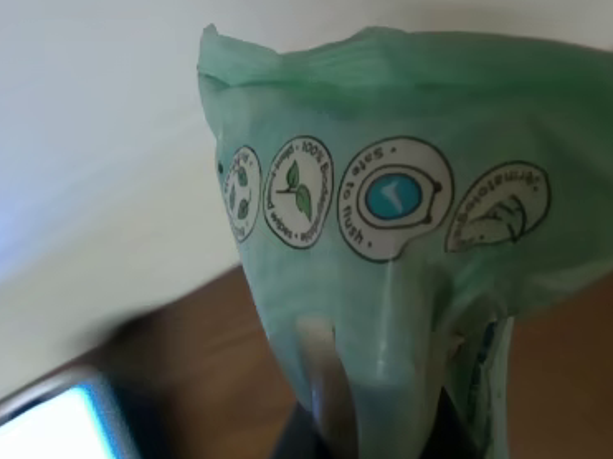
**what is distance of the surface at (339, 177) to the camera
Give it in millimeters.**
The surface at (339, 177) sits about 78 mm away.

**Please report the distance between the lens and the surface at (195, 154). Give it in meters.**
0.30 m, roughly.

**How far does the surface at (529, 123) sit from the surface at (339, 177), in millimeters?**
Around 30 mm.

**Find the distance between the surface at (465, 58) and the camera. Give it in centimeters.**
Close to 8 cm.

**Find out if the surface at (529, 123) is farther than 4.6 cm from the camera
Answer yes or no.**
Yes

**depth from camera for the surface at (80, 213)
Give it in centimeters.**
Somewhere near 31 cm.

